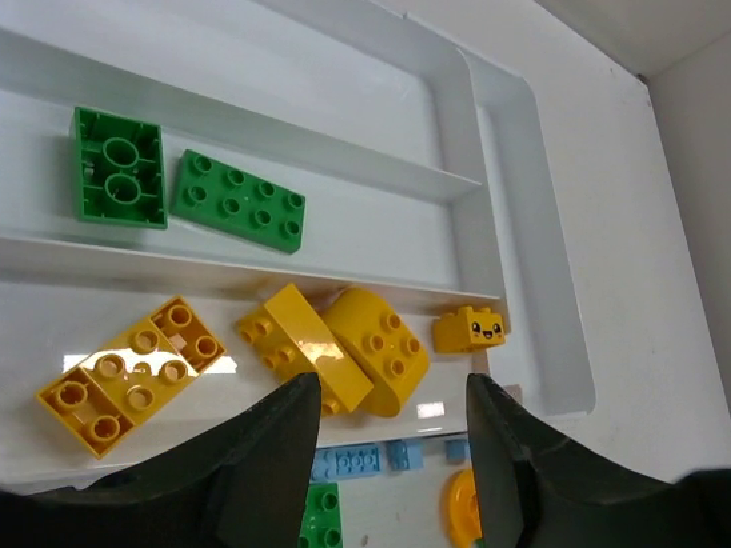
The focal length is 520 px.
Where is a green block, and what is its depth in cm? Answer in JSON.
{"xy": [220, 196], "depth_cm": 24.7}
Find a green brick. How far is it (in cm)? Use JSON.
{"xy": [320, 536], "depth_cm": 23.2}
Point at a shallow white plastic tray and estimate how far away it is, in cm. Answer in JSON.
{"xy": [407, 136], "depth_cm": 35.9}
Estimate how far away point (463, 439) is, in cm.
31.6
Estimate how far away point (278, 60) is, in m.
0.302
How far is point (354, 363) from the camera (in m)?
0.248
